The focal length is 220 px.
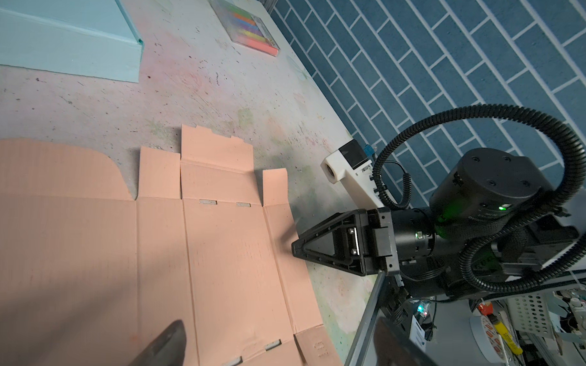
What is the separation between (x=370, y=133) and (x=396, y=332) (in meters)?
0.674

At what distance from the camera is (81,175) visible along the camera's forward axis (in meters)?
0.169

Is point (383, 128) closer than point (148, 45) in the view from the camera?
No

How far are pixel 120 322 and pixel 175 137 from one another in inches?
7.04

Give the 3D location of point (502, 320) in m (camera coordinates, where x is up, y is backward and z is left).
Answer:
(-0.402, -0.690, -0.652)

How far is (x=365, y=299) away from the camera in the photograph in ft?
1.095

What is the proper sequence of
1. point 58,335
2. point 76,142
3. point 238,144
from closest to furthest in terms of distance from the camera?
point 58,335 → point 76,142 → point 238,144

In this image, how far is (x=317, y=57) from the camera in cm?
72.7

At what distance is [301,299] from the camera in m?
0.251

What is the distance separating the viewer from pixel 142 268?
0.164 metres

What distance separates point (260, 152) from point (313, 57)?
526mm

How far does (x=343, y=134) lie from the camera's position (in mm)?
621

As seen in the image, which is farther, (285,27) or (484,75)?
(285,27)

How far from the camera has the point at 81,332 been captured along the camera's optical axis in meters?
0.124

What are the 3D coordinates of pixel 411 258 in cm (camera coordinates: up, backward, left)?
(-8.2, -25.4, -13.6)

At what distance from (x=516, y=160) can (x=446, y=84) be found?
1.484ft

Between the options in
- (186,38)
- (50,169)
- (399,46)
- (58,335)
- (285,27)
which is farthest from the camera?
(285,27)

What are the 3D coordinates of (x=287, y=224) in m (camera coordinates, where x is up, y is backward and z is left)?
(-0.055, -0.297, 0.008)

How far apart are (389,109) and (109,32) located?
2.073 feet

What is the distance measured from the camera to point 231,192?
0.262 m

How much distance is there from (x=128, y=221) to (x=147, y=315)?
0.243 feet

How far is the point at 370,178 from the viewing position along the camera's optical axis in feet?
0.870

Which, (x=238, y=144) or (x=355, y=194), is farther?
(x=238, y=144)
